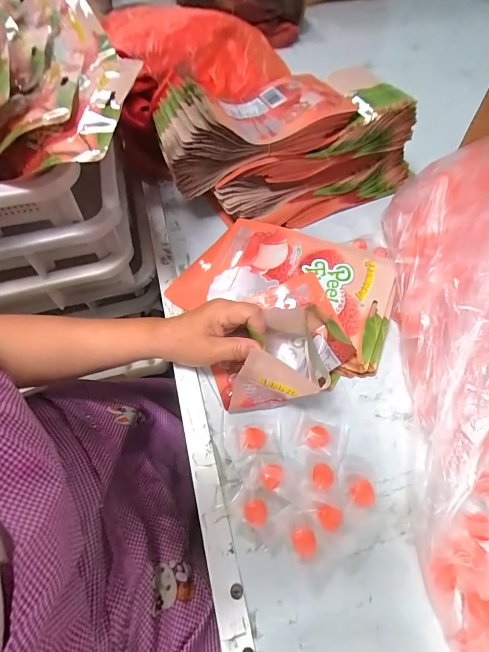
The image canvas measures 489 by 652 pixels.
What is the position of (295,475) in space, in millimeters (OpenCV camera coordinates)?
(48, 141, 311)

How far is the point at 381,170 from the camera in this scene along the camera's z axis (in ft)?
1.650

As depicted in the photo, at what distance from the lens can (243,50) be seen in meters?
0.537

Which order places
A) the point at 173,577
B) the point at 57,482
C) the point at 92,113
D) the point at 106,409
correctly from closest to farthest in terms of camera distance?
the point at 57,482 → the point at 92,113 → the point at 173,577 → the point at 106,409

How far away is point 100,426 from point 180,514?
140mm

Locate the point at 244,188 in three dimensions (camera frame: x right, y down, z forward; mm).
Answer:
(0, -193, 462)

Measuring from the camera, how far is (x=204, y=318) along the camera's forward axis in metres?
0.328

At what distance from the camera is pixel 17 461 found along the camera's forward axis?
8.63 inches

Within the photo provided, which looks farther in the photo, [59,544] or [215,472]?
[215,472]

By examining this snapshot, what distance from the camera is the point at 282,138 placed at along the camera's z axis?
0.448 meters

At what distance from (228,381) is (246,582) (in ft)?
0.582

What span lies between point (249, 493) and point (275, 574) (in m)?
0.064

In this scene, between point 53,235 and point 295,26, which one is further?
point 295,26

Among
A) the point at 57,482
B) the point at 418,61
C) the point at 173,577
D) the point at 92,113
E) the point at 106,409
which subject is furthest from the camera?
the point at 418,61

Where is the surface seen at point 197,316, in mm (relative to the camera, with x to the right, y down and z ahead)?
(-48, -10, 330)

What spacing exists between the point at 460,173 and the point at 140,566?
0.550m

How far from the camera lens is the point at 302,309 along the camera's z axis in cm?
29.6

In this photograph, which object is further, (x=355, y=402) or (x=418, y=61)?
(x=418, y=61)

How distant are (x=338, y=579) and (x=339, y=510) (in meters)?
0.051

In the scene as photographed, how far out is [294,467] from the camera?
0.316m

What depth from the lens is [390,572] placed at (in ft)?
0.894

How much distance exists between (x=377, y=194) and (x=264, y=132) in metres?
0.205

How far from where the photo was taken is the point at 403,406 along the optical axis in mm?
346
